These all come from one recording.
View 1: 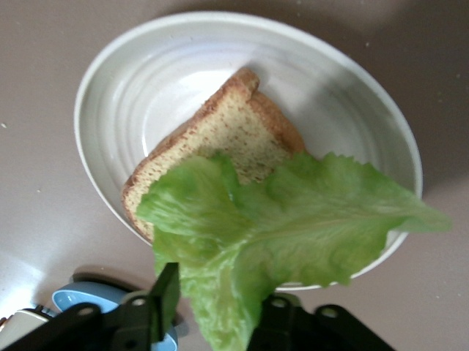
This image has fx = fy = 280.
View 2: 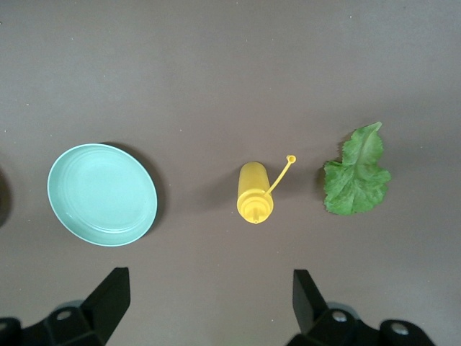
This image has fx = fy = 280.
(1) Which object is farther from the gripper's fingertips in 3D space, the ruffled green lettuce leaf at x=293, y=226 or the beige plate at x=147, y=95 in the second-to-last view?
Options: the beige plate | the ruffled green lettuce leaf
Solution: the beige plate
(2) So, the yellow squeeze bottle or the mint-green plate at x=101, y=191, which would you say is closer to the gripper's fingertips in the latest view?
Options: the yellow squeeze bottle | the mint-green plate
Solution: the yellow squeeze bottle
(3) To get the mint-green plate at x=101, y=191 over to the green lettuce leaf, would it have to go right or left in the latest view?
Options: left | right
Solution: right
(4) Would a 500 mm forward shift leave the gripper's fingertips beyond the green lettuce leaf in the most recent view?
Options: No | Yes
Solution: Yes
